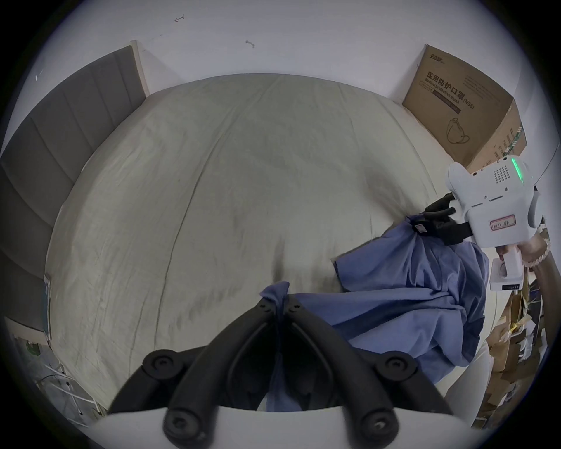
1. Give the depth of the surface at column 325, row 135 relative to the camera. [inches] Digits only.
12.3
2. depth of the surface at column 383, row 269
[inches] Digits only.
7.3
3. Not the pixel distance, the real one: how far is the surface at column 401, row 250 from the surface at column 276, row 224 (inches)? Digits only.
7.2
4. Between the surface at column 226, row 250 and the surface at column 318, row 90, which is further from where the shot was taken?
surface at column 318, row 90
